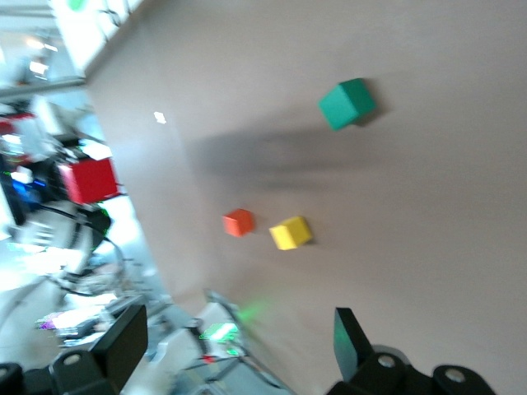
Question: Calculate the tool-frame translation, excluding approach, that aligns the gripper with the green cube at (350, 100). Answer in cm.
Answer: 12.4 centimetres to the right and 15.8 centimetres up

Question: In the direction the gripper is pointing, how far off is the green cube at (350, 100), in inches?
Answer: 10.7 inches

